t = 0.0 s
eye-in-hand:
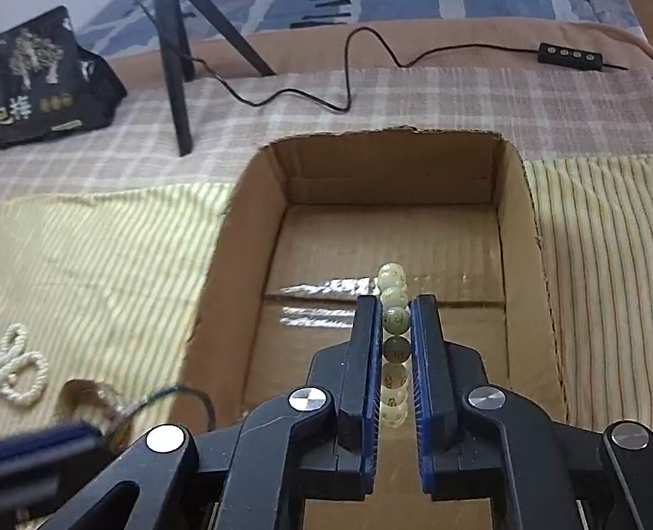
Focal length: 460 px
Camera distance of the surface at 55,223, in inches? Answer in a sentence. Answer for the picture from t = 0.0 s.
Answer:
The range from the camera to the surface at 55,223 is 15.9 in.
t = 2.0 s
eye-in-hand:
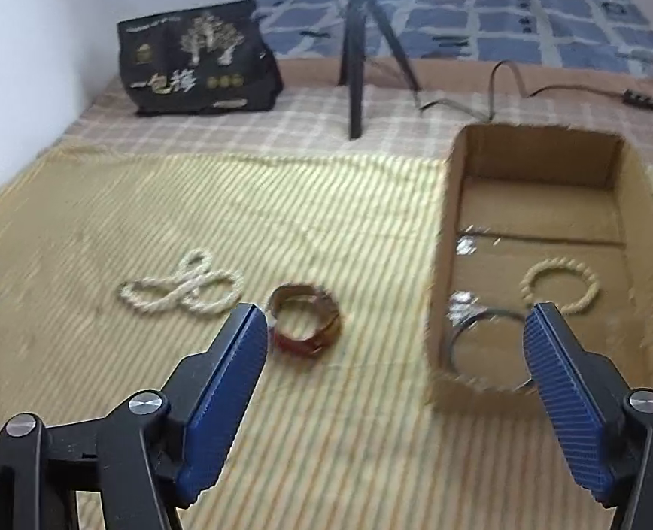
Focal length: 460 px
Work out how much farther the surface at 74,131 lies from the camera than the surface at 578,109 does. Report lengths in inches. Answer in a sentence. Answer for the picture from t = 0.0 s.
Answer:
The depth of the surface at 74,131 exceeds that of the surface at 578,109 by 5.5 in.
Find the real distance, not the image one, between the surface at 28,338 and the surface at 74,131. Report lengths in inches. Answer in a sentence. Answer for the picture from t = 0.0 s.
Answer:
The distance from the surface at 28,338 to the surface at 74,131 is 10.7 in.
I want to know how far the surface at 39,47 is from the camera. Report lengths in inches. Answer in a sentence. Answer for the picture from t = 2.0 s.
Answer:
In camera coordinates, the surface at 39,47 has a depth of 22.3 in.
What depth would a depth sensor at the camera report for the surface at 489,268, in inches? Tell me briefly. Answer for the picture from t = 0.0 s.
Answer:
The depth of the surface at 489,268 is 10.9 in.
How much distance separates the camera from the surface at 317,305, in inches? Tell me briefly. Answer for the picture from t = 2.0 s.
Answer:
The depth at the surface at 317,305 is 14.5 in.
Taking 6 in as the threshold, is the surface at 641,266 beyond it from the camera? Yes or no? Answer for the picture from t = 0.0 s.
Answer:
Yes.
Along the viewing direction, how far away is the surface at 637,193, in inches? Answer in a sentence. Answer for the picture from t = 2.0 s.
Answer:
The camera's distance to the surface at 637,193 comes out to 12.9 in.
